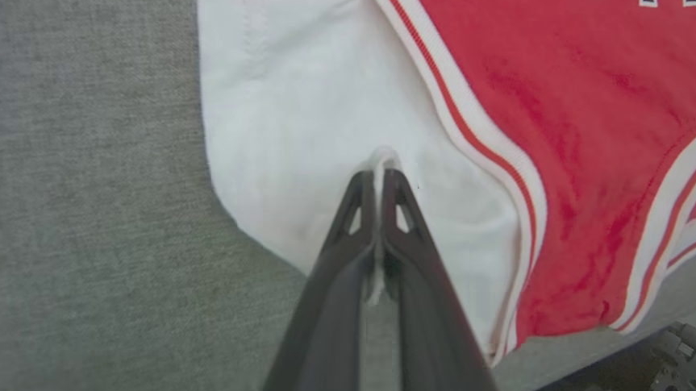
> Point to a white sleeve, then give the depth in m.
column 286, row 81, 0.125 meters
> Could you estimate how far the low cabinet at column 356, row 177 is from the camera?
This photo doesn't show any low cabinet.
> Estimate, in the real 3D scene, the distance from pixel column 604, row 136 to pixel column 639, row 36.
0.053 meters
